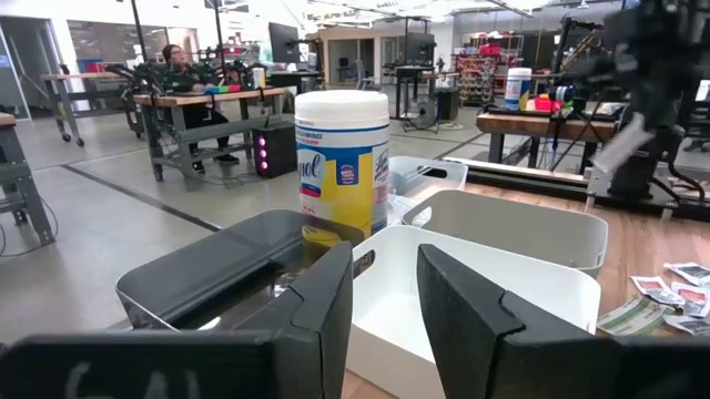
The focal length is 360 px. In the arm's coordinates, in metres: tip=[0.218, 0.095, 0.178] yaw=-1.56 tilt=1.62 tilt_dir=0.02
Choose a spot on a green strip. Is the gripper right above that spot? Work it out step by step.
Green strip: at (632, 314)
Where the gripper would land: below the picture
Error right in the picture ≈ 0.271 m
Error up in the picture ≈ 0.218 m
Picture right, in the arm's axes = (cos(yaw), sin(yaw)) = (cos(-1.56), sin(-1.56)) = (0.011, -1.000)
Picture up, in the arm's axes = (-sin(yaw), cos(yaw)) = (1.000, 0.011)
Move = error right · picture right + error up · picture up = 0.271 · (0.011, -1.000) + 0.218 · (1.000, 0.011) = (0.221, -0.269) m
Target = tip + move = (0.218, 0.095) + (0.221, -0.269) = (0.439, -0.174) m
Distance to move = √(0.221² + (-0.269)²) = 0.348 m
Lined up (within 0.02 m)? 0.348 ≥ 0.02, so no
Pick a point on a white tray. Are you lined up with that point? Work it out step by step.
White tray: at (391, 358)
Where the gripper would land: below the picture
Error right in the picture ≈ 0.014 m
Error up in the picture ≈ 0.119 m
Picture right, in the arm's axes = (cos(yaw), sin(yaw)) = (cos(-1.56), sin(-1.56)) = (0.011, -1.000)
Picture up, in the arm's axes = (-sin(yaw), cos(yaw)) = (1.000, 0.011)
Move = error right · picture right + error up · picture up = 0.014 · (0.011, -1.000) + 0.119 · (1.000, 0.011) = (0.119, -0.013) m
Target = tip + move = (0.218, 0.095) + (0.119, -0.013) = (0.337, 0.082) m
Distance to move = √(0.119² + (-0.013)²) = 0.120 m
Lined up (within 0.02 m)? 0.120 ≥ 0.02, so no
